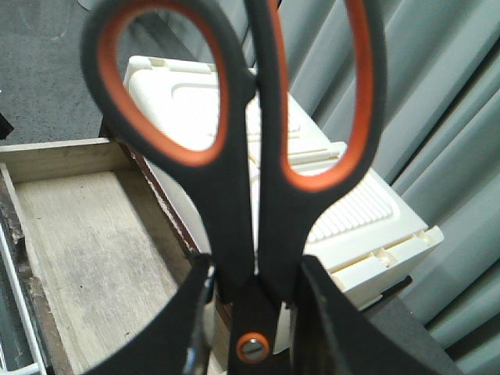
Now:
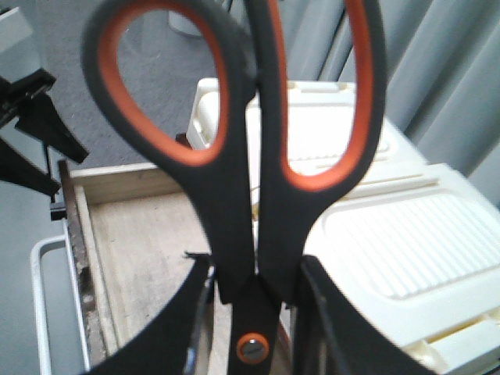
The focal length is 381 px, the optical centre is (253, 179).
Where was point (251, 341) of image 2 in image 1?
moved
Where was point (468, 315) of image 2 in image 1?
[360, 254]
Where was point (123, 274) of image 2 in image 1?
[53, 249]
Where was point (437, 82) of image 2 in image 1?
[336, 75]
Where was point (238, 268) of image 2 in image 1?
moved
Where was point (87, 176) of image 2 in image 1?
[11, 153]
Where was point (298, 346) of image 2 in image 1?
on the gripper
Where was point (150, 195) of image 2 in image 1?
[74, 174]
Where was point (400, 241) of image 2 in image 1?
hidden
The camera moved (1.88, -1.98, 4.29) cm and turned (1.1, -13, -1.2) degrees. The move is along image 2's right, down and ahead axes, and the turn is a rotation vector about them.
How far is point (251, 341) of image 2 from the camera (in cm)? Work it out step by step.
In image 1: it moved, so can't triangulate
Depth by eye ≈ 11.7 cm
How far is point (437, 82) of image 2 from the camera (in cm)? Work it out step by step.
In image 1: (336, 75)
Lens distortion: small
With the camera's turn undone = (336, 75) rotated by (-1.1, 13, 1.2) degrees = (435, 78)
Disparity in y = 78 − 82 = -4 px, too small to triangulate
Depth by eye ≈ 69.1 cm
